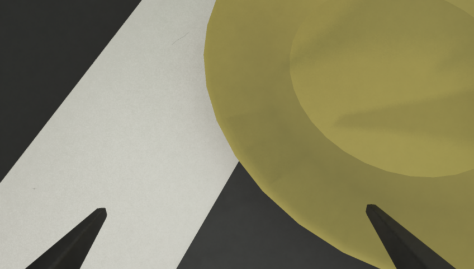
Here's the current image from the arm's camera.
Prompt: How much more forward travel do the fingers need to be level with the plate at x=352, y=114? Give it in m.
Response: 0.076

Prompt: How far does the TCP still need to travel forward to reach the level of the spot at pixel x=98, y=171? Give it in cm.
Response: 6.0

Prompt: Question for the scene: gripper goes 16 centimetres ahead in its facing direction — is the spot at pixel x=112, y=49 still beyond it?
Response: No

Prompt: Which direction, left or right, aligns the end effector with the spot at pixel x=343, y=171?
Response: right

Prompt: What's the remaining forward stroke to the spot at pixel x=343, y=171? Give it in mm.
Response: 49

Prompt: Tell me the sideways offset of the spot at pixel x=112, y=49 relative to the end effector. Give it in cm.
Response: 8.0 to the left

